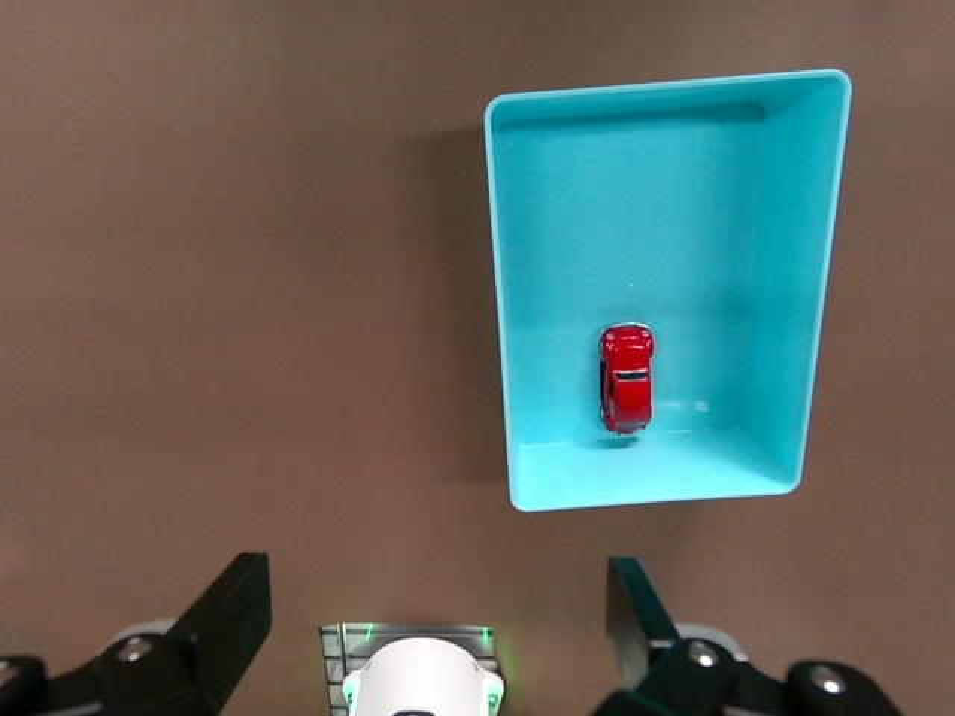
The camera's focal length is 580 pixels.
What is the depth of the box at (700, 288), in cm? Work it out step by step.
True size ~ 25.9 cm
Opposite edges: (497, 303), (828, 280)
Size in the image = sqrt((828 - 497)**2 + (303 - 280)**2) = 332 px
Distance = focal length * true size / size in the image = 580 * 25.9 / 332 = 45.2 cm
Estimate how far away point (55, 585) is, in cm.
62.4
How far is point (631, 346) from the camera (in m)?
0.506
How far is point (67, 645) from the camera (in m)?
0.650
